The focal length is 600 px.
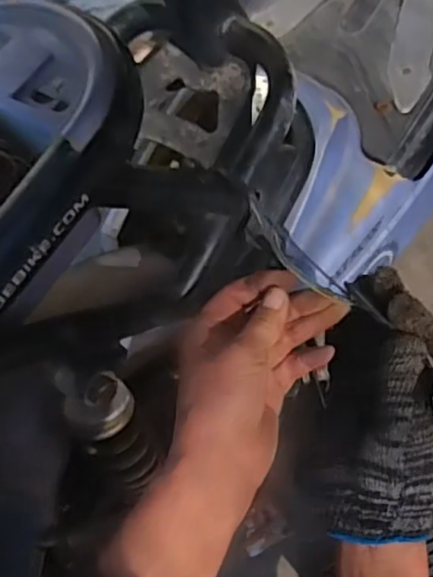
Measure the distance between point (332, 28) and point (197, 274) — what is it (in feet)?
1.120

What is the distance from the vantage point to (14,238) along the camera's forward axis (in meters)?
0.304

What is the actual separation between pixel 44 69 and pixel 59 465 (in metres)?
0.233

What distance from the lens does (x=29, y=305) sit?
32.4cm

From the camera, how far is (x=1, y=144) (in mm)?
348

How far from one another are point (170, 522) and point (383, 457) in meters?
0.123

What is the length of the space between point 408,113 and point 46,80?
333 millimetres

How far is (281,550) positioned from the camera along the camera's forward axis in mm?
756

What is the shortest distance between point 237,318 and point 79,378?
99 millimetres

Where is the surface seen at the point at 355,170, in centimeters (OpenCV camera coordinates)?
(12.1, -9.8, 53.5)

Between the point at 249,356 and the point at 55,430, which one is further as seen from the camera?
the point at 55,430

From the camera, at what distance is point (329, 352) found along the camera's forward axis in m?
0.376

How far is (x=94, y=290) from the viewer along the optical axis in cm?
45.9

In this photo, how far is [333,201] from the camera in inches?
20.75

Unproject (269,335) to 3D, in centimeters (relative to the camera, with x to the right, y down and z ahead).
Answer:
(3.2, 2.8, 35.6)

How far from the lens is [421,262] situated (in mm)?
840

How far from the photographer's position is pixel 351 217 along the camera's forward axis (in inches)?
20.69

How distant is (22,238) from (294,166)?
0.234 meters

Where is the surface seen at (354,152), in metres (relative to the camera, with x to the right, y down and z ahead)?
(0.121, -0.114, 0.543)
